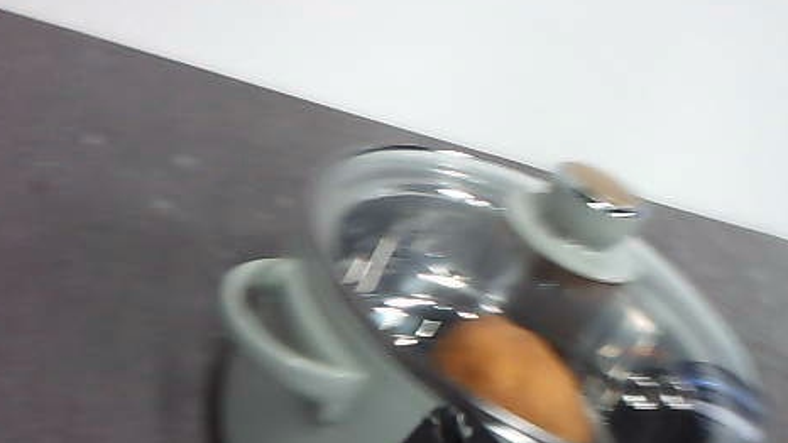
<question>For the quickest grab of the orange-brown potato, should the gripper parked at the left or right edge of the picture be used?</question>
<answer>Right</answer>
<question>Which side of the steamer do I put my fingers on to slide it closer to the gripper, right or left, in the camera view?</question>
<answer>Left</answer>
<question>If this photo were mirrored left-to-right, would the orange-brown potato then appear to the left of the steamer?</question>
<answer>Yes</answer>
